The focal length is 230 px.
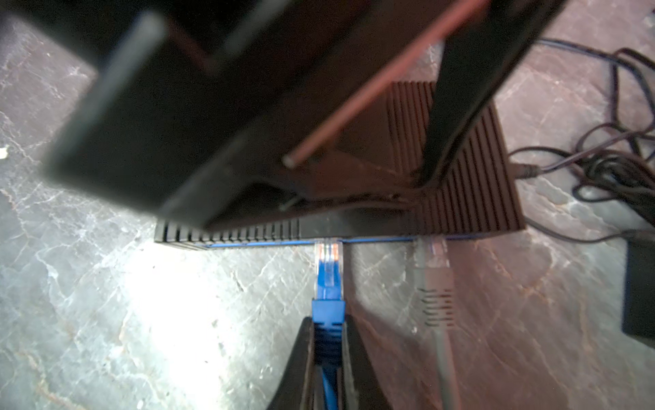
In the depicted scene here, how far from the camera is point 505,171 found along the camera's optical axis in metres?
0.096

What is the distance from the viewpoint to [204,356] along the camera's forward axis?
0.097 meters

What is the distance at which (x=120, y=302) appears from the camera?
100mm

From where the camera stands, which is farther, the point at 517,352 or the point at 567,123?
the point at 567,123

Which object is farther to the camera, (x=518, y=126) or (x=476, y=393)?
(x=518, y=126)

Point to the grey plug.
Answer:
(434, 277)

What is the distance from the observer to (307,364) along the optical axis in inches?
2.75

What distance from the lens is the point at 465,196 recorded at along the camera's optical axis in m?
0.093

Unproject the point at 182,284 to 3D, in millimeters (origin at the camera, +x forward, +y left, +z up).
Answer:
(103, 63, -36)

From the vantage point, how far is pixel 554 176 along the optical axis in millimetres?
129

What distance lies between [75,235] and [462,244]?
0.184 m

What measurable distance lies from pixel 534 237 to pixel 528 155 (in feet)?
0.147

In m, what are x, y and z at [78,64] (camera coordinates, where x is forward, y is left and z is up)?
(0.127, 0.135, 0.069)

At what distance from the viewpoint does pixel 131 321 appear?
98 mm

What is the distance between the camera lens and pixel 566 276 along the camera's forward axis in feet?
0.377

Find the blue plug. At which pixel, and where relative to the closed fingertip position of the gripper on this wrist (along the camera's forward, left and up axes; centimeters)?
[328,277], offset (0.1, -0.3, 2.0)

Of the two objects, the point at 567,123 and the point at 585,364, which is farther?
the point at 567,123

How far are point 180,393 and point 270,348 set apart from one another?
1.50 inches

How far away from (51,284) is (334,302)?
12.3 cm
